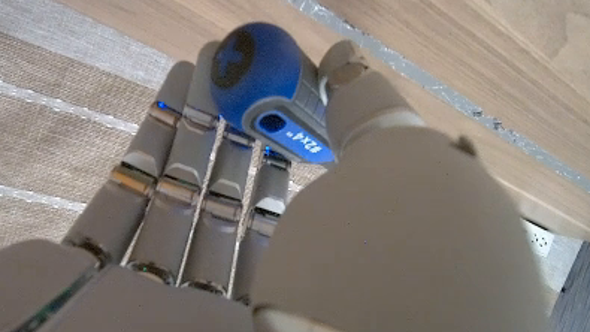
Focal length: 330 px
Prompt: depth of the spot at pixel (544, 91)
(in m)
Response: Close to 0.246 metres.

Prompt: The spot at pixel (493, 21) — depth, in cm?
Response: Depth: 19.5 centimetres.

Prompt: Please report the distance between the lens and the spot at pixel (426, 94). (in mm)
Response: About 305 millimetres.

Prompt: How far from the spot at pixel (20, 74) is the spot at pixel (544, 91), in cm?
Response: I'd say 48.4 centimetres.

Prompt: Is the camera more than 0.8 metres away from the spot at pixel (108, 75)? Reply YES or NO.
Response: NO.

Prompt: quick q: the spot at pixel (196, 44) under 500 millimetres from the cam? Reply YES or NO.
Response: YES.

